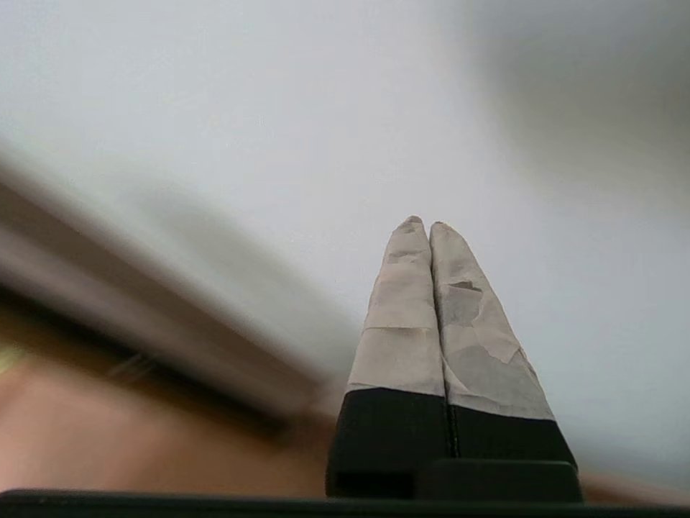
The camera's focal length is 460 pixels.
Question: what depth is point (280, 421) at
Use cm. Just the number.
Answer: 116.1

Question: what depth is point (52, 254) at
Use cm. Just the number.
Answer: 75.0

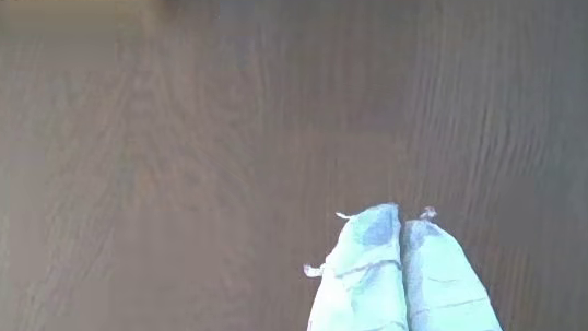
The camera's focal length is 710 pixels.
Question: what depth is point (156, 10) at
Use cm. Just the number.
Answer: 70.7

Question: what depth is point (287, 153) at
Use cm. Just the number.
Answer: 67.5

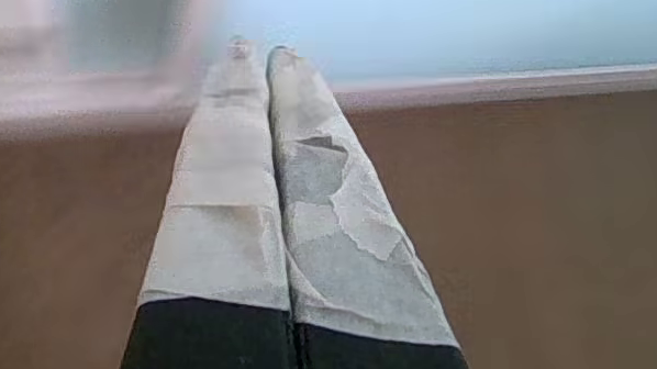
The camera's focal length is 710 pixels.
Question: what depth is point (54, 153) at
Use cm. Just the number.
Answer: 86.6

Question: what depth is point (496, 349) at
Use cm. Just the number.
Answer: 98.9

